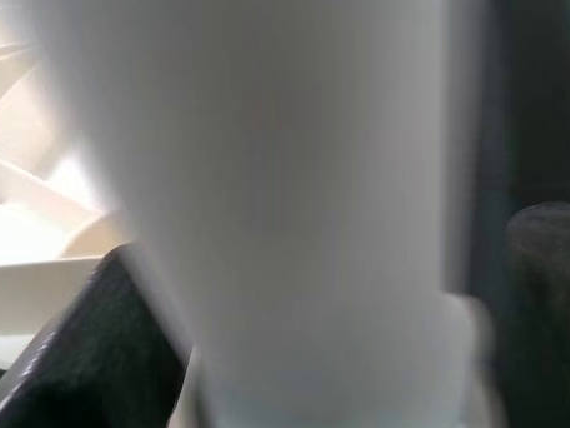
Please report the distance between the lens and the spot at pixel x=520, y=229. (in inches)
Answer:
3 inches.
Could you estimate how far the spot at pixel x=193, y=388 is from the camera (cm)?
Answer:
8 centimeters.
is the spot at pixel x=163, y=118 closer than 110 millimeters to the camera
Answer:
Yes.
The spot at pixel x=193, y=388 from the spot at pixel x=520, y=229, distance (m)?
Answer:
0.06 meters.
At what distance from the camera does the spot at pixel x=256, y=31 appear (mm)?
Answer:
56 millimeters.
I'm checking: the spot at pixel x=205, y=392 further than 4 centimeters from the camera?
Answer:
Yes.
